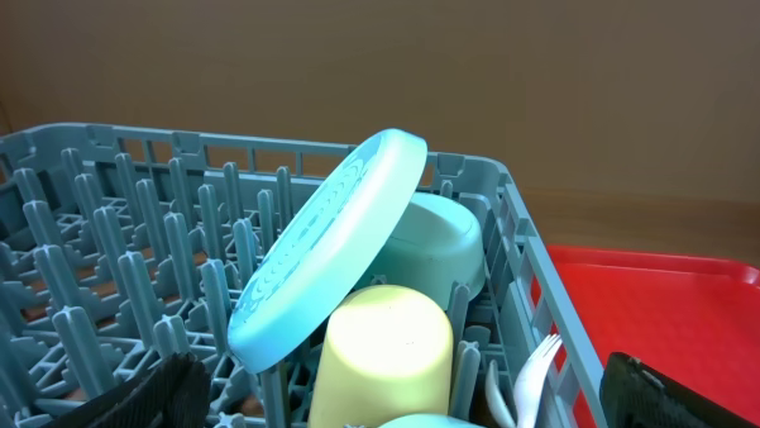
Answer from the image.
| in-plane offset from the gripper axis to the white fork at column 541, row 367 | 76 millimeters right, 95 millimeters down. |
